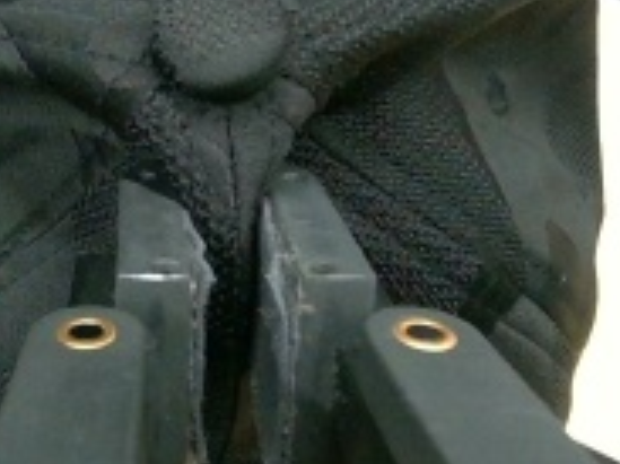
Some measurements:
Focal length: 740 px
**Could you check which is nearer to the camera, pixel x=611, y=333 or pixel x=38, y=194?**
Pixel x=38, y=194.

**Give me the depth of pixel x=608, y=316. Give it in centimetres.**
40.5 centimetres.

**Find the distance between pixel x=608, y=316 and pixel x=618, y=340. Give it in centimetres.**
1.2 centimetres.

**What is the Euclidean distance between pixel x=611, y=333 and pixel x=38, y=194? Give it in centimetres.**
35.2 centimetres.

